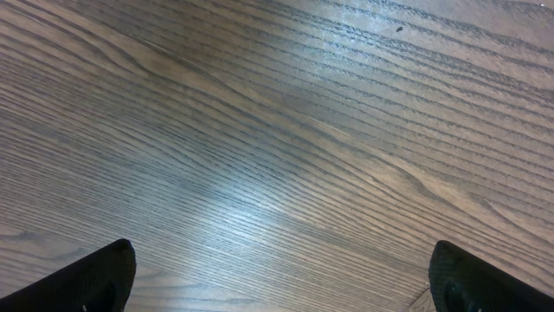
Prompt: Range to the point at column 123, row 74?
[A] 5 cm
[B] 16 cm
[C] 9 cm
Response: B

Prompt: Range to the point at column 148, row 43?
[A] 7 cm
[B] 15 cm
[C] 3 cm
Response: B

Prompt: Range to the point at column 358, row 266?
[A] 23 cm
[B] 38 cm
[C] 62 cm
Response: A

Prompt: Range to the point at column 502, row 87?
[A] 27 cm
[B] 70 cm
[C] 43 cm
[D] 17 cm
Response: D

